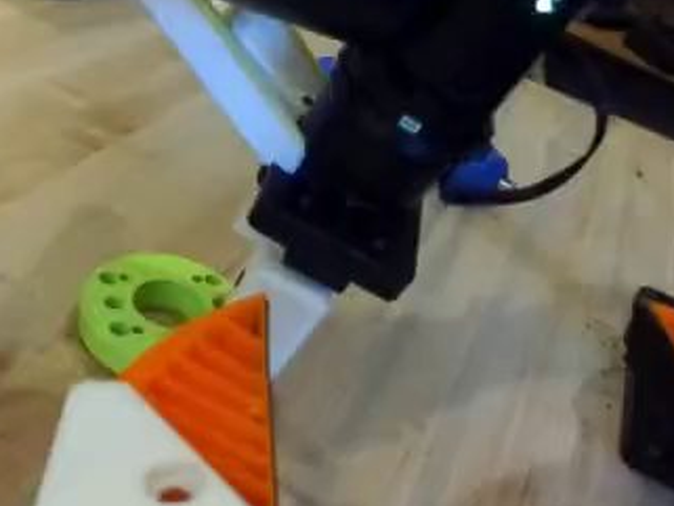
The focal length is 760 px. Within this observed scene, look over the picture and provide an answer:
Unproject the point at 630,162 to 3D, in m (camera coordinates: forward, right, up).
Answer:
(0.825, 0.301, 0.092)

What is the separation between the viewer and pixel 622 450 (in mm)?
434

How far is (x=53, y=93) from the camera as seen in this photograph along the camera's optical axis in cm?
57.2

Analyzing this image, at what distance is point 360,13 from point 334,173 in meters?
0.059

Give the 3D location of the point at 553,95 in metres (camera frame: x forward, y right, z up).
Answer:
(0.932, 0.251, 0.183)

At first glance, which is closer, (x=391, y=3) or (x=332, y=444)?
(x=391, y=3)

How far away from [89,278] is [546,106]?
64.2cm

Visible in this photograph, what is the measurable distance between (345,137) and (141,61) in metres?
0.451

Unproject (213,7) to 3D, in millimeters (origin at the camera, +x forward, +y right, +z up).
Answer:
(260, -42, 83)

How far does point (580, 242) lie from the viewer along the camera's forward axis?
0.639m

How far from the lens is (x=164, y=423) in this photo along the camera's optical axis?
143mm

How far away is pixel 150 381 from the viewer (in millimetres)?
166

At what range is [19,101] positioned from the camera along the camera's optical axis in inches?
21.47

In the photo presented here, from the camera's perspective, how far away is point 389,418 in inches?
15.81

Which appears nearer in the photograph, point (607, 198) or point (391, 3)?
point (391, 3)

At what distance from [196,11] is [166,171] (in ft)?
0.944

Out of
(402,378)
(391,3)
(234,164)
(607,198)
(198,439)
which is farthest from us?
(607,198)

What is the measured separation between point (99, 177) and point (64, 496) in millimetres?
404

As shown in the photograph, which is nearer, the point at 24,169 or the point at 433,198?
the point at 24,169

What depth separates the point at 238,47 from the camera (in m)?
0.265

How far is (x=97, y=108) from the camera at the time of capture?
57.5cm

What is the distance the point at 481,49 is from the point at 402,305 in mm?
267

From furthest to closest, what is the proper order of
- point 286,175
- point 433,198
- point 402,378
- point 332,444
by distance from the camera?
point 433,198, point 402,378, point 332,444, point 286,175
